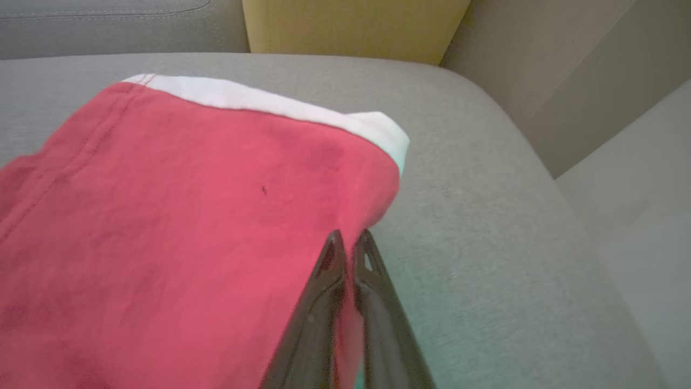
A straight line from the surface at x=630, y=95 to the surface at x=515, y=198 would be 28cm long.
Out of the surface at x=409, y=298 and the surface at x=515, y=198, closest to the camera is the surface at x=409, y=298.
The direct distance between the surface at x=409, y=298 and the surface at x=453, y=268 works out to 4cm.
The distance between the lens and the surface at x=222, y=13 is 37cm.
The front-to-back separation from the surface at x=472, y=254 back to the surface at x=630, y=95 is 14cm.
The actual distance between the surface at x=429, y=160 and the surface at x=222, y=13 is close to 38cm.
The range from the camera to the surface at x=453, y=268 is 17cm.
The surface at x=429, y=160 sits 22cm from the camera.
